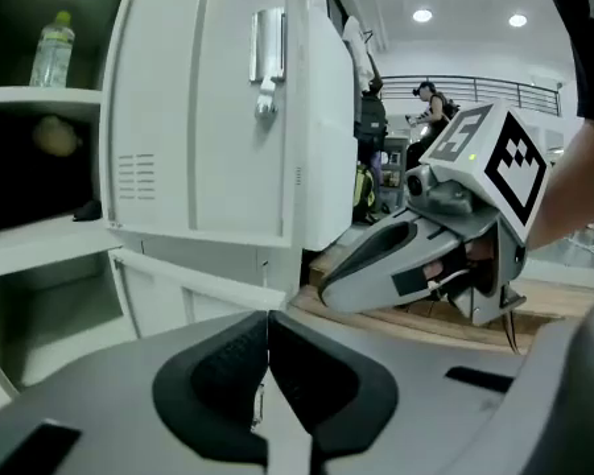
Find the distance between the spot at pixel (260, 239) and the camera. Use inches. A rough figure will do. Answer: 8
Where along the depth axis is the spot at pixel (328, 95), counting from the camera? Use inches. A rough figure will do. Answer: 28
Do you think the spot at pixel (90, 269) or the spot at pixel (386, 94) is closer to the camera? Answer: spot at pixel (90, 269)
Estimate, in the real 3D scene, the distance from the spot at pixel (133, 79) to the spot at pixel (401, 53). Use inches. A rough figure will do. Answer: 329
